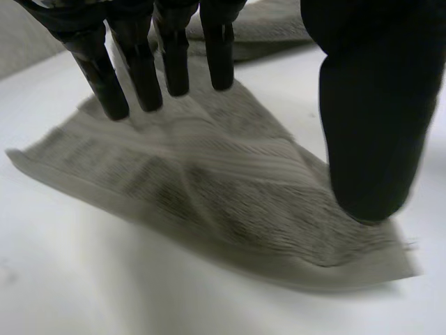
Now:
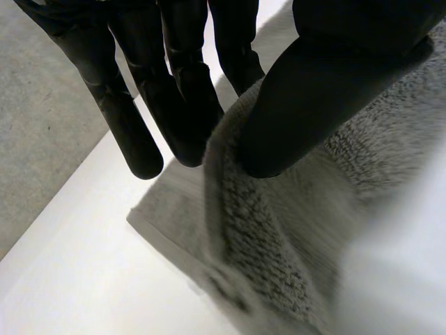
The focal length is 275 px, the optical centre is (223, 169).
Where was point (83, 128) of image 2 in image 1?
out of view
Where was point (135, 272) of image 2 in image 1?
out of view
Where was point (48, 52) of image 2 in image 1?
out of view
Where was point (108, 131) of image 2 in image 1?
[3, 80]
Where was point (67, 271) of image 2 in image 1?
out of view
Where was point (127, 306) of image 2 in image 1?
out of view
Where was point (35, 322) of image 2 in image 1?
out of view
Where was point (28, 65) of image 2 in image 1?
out of view
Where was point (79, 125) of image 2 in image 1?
out of view
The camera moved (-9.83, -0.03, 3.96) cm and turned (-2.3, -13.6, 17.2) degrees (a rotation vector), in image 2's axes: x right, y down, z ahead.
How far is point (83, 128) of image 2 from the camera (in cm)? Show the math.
In image 1: out of view, so can't triangulate
Estimated depth ≈ 63.9 cm
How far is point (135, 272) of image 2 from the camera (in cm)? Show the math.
In image 1: out of view, so can't triangulate
Estimated depth ≈ 31.8 cm
